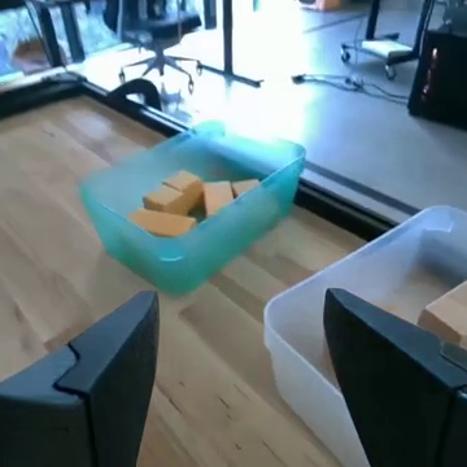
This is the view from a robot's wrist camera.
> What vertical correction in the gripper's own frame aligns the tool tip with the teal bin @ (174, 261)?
Down 7.3 cm.
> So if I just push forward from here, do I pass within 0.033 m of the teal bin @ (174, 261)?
No.
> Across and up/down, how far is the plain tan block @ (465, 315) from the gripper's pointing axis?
Right 15.9 cm, down 9.1 cm.
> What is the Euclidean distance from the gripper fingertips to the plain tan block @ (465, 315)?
23.3 cm.
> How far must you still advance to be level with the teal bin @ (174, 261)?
19.0 cm.
